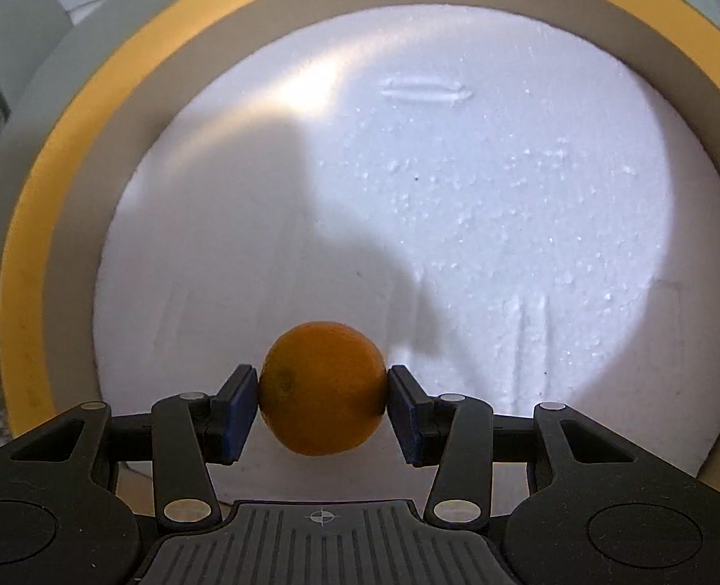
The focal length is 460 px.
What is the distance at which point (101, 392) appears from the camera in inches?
8.60

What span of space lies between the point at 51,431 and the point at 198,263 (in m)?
0.17

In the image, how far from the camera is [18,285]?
0.18 meters

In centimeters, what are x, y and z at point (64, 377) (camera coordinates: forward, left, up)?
(19.1, 14.6, -4.3)

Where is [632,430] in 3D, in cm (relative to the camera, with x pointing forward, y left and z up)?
(15.7, -11.2, -5.6)

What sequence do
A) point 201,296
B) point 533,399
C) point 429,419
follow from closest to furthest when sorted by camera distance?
point 429,419 → point 533,399 → point 201,296

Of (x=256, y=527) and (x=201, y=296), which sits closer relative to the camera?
(x=256, y=527)

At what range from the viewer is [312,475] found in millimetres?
159

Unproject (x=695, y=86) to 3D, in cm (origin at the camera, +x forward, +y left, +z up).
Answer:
(18.2, -18.7, 11.1)

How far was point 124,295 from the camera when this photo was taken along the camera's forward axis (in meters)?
0.24

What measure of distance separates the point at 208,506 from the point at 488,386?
14.1cm

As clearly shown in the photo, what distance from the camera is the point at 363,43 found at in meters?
0.27

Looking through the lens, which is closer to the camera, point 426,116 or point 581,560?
point 581,560

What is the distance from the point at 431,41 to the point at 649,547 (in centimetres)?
29.3

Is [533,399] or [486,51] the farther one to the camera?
[486,51]

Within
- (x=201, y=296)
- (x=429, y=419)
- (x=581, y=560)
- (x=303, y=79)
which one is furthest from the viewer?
(x=303, y=79)

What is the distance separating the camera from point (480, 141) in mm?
228

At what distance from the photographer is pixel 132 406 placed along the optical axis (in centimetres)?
20.9

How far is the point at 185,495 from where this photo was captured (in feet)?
0.20

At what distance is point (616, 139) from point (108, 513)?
26.2cm

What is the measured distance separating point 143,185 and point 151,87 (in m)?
0.06

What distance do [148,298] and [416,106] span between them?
0.608ft

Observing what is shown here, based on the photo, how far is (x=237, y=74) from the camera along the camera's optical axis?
28.0cm
